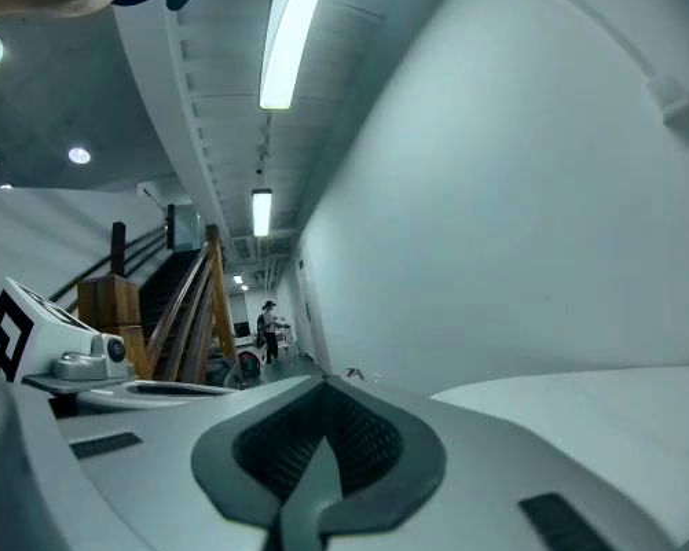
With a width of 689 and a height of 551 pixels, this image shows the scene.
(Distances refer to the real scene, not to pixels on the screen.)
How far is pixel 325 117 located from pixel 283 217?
1962 mm

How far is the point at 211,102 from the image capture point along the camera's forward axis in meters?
1.023

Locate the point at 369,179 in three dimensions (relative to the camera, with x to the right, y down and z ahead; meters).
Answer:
(0.160, -0.610, 1.247)

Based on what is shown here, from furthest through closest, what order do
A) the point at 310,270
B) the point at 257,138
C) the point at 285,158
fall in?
the point at 310,270, the point at 285,158, the point at 257,138

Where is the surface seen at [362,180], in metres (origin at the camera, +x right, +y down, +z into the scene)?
(0.123, -0.634, 1.317)

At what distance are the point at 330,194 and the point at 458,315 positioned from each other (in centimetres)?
149.8

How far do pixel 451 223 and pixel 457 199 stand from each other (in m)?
0.093

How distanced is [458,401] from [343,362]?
6.072 ft

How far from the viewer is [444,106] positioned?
647 millimetres

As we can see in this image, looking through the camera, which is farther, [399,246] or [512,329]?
[399,246]

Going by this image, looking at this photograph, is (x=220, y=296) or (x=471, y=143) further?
(x=220, y=296)

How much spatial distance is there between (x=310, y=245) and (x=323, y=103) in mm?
1657

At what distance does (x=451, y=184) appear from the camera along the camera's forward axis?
0.728 metres

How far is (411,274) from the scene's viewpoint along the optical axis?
1038 millimetres

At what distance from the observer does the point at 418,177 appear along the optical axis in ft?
2.878

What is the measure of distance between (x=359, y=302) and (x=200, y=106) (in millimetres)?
1895

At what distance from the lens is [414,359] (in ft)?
3.598

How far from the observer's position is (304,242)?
9.485 feet

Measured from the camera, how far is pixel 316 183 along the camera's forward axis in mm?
2116

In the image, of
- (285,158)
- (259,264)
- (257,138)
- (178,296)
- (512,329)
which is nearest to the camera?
(512,329)

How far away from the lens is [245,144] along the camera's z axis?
1.547m

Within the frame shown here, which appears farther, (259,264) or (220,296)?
(259,264)

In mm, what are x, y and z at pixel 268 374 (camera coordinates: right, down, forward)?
(-1336, 1771, 3345)
